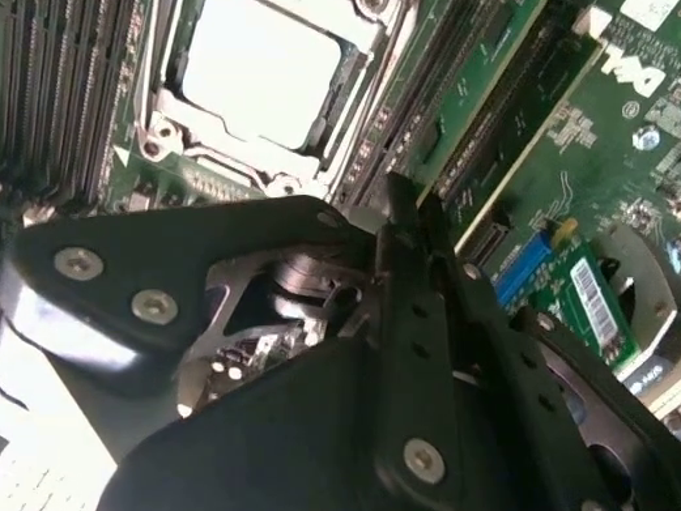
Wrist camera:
front-most of point (302, 395), point (456, 217): point (302, 395)
larger camera distance point (256, 296) or point (13, 367): point (256, 296)
estimated depth of point (218, 365): 9 in
